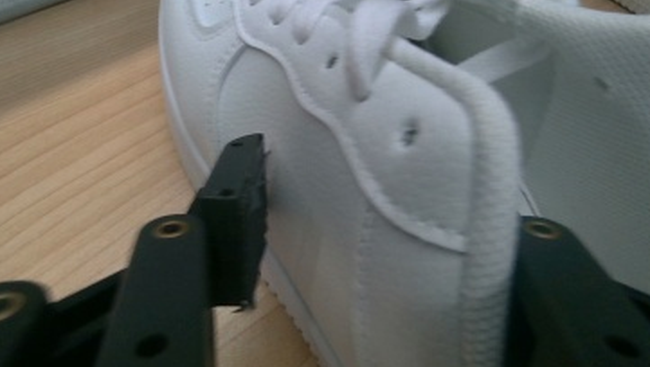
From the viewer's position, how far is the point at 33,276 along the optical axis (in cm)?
13.6

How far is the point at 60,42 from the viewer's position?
0.187 metres

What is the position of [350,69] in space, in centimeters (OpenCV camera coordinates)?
(0.5, -2.4, 8.3)

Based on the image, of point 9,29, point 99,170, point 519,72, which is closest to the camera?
point 519,72

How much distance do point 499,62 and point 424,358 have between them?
88mm

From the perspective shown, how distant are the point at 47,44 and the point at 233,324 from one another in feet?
0.544

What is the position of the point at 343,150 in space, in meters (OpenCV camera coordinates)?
(0.004, -0.007, 0.084)

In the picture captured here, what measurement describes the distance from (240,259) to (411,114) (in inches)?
1.77

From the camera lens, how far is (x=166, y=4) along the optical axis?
6.13 inches

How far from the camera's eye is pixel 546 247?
0.233 ft

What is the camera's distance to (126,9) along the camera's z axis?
0.203 metres

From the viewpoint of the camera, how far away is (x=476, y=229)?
0.067 m

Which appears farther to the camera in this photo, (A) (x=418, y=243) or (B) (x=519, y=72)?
(B) (x=519, y=72)

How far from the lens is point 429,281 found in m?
0.070

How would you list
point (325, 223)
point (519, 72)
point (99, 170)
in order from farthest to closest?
point (99, 170), point (519, 72), point (325, 223)

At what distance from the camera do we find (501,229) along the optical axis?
0.067 m

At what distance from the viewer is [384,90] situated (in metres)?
0.079

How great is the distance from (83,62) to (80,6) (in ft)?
0.137

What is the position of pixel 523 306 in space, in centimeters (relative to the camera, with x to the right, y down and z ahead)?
(3.2, 2.0, 6.4)

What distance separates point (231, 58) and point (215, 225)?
6.1 centimetres

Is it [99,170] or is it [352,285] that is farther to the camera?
[99,170]

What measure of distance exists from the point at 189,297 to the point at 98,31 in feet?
0.628
